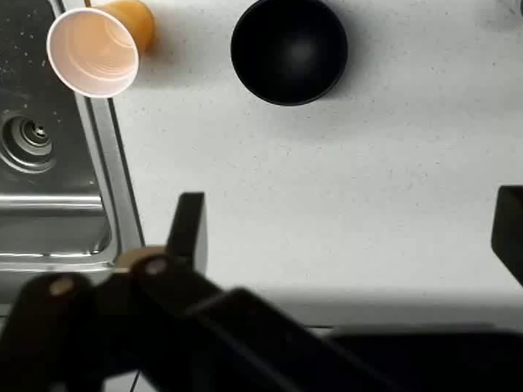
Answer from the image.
Q1. Can the hand, opened 0.06 m, get around the round black bowl? (Y/N)
A1. N

